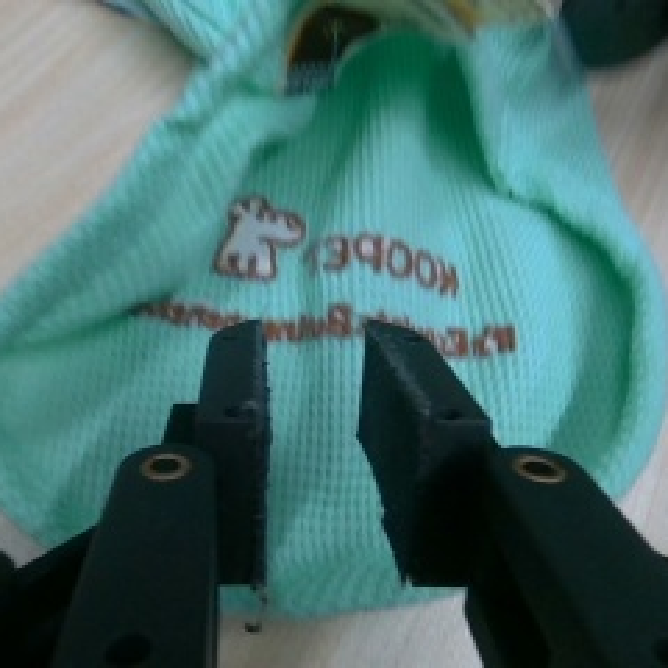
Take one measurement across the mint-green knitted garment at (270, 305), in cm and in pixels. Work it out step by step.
Physical span ≈ 14.9 cm
Opposite edges: (18, 279), (666, 348)
Apparent span = √((666 − 18)² + (348 − 279)²) = 652 px
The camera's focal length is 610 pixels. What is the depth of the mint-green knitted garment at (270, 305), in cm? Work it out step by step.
Distance from the camera = focal length × physical span / apparent span = 610 × 14.9 / 652 = 13.9 cm
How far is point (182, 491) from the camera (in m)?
0.067
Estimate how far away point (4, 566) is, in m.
0.059
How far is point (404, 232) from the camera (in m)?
0.150
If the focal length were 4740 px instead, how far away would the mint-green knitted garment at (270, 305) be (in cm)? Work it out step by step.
Distance from the camera = focal length × physical span / apparent span = 4740 × 14.9 / 652 = 108.3 cm
